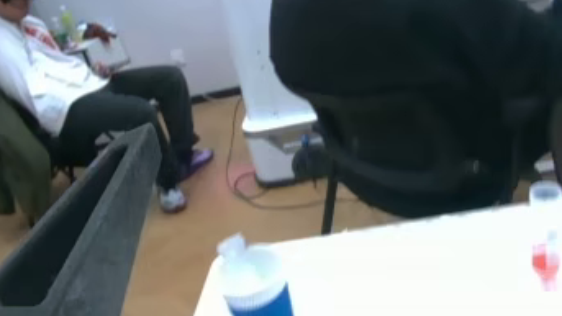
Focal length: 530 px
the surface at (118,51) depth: 3.402 meters
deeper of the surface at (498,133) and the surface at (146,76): the surface at (146,76)
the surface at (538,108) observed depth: 0.990 meters
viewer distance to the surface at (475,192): 1.152 meters
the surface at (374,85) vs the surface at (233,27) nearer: the surface at (374,85)
